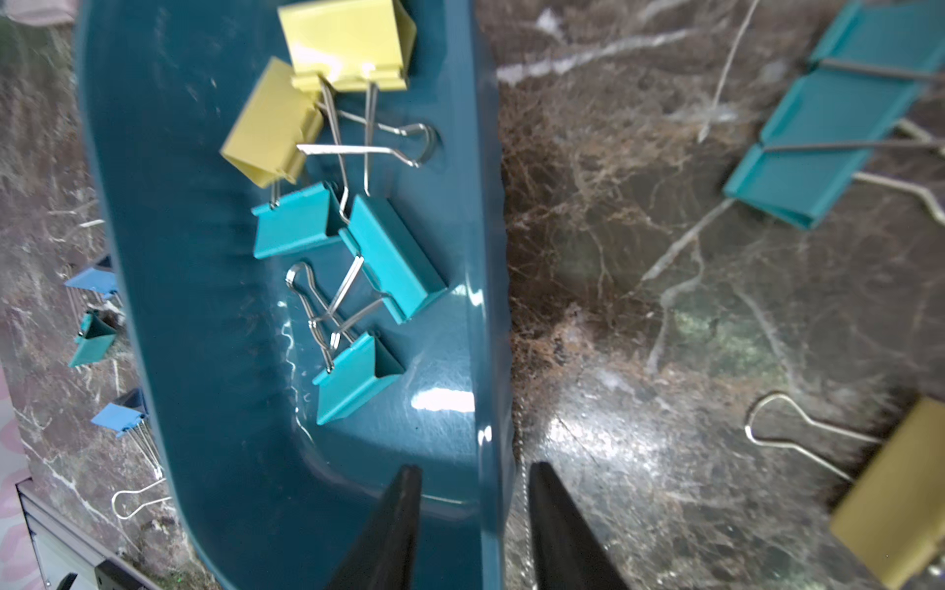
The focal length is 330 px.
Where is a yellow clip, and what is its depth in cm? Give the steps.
Location: (280, 119)
Opposite edges: (250, 179), (299, 90)
Apparent size = √((299 − 250)² + (179 − 90)²) = 102 px
True size ≈ 4.4 cm
Distance from the camera = focal length × true size ÷ apparent size = 330 × 4.4 ÷ 102 = 14.2 cm
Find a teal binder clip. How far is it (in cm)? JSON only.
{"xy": [96, 337], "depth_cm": 27.7}
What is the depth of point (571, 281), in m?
0.136
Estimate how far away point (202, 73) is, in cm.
14.5
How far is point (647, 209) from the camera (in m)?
0.121
